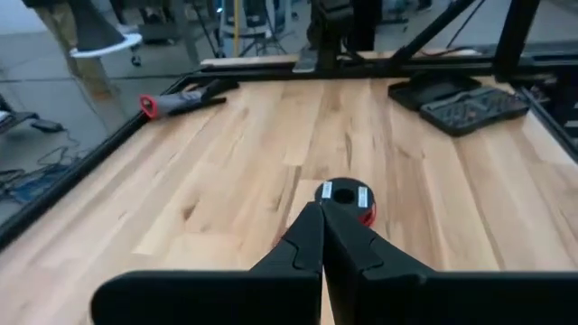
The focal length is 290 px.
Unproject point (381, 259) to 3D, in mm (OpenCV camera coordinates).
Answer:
(20, 20, 63)

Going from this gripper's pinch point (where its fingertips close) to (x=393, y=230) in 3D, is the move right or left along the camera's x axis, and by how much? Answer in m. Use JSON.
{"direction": "right", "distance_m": 0.110}

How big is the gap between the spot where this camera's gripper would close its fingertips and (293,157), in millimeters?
372

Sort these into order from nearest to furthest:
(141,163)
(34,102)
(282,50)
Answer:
(141,163)
(282,50)
(34,102)

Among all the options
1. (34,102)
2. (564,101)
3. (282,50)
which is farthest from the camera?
(34,102)

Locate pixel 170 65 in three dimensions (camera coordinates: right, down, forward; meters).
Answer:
(-1.463, -1.208, 3.516)

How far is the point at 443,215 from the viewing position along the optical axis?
13.92 inches

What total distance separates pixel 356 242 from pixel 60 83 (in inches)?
176.61

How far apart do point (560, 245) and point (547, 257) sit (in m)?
0.025

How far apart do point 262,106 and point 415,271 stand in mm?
601

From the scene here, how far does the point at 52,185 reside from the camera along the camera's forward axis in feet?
1.548

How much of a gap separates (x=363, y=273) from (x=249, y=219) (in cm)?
33.9

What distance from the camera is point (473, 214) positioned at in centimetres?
34.9

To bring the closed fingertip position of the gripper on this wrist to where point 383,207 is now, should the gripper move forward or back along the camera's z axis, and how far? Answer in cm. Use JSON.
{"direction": "forward", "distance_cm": 26.6}

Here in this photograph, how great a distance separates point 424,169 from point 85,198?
0.525m

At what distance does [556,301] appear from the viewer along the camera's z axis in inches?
1.39

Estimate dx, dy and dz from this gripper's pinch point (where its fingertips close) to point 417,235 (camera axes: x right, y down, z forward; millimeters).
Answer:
(135, 61, 227)

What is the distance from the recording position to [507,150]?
1.408 feet

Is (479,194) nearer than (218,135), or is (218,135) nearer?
(479,194)

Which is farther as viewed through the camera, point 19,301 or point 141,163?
point 141,163

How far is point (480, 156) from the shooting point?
16.77 inches

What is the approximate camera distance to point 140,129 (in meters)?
0.623

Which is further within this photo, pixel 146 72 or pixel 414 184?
pixel 146 72

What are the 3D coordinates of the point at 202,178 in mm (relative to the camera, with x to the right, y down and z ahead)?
(-141, 20, 467)

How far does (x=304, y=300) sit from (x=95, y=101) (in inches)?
139.84

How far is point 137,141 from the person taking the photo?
586mm

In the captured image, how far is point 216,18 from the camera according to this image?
10.399ft
